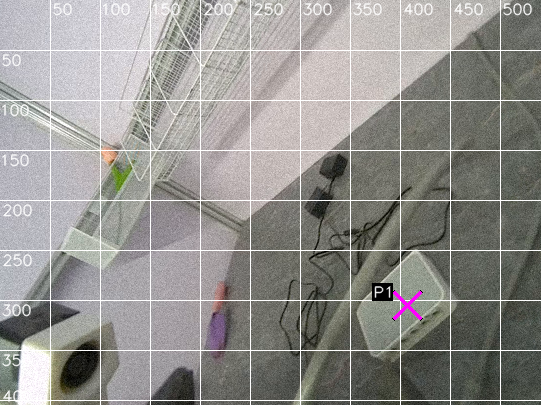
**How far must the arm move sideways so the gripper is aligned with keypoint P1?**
The horizontal offset in the image from the tool tip to keypoint P1 is 13.0 centimetres right.

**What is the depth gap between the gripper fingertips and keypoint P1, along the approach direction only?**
Counting only the direction the gripper points, keypoint P1 is ahead of the jaw tips by 19.9 centimetres.

